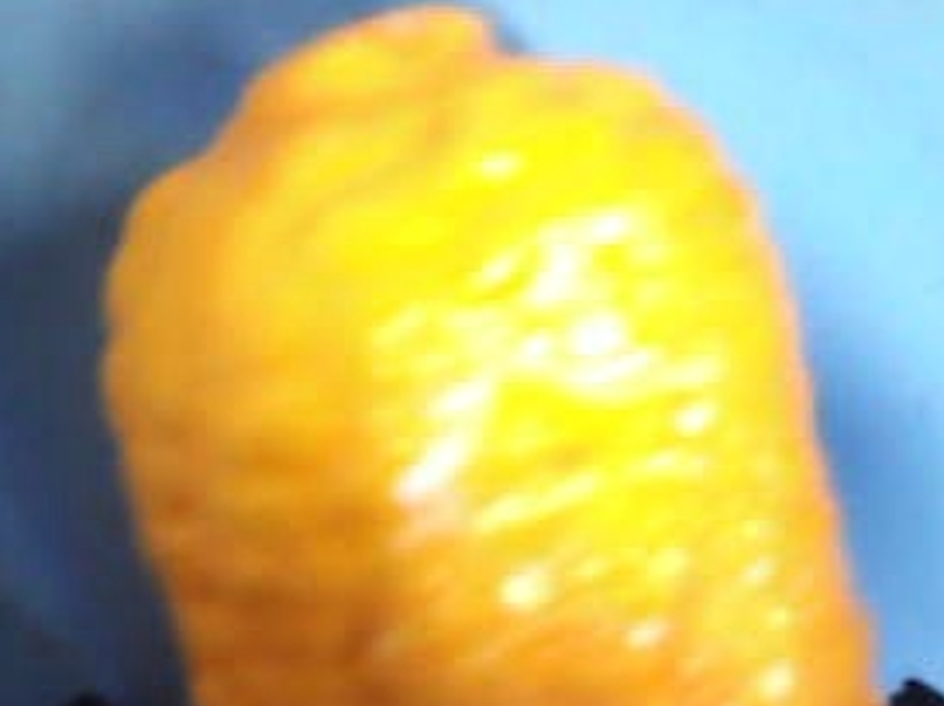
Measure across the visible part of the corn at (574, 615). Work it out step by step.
Physical span ≈ 4.4 cm
Edge pixels: (191, 703), (843, 555)
Apparent span = √((843 - 191)² + (703 - 555)²) = 669 px
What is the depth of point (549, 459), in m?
0.094
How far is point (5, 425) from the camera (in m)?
0.125
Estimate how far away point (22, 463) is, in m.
0.126
